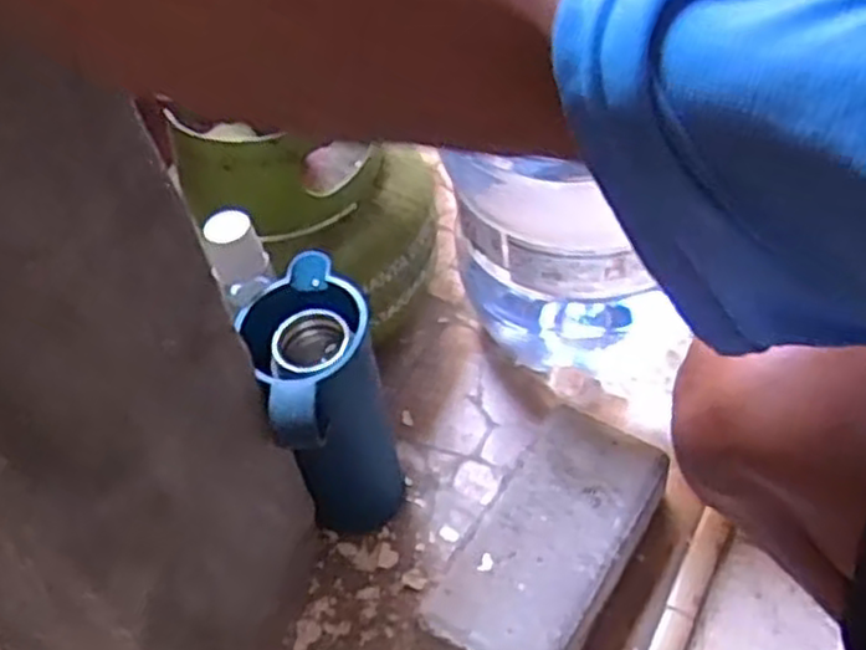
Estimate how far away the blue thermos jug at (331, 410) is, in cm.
69.0
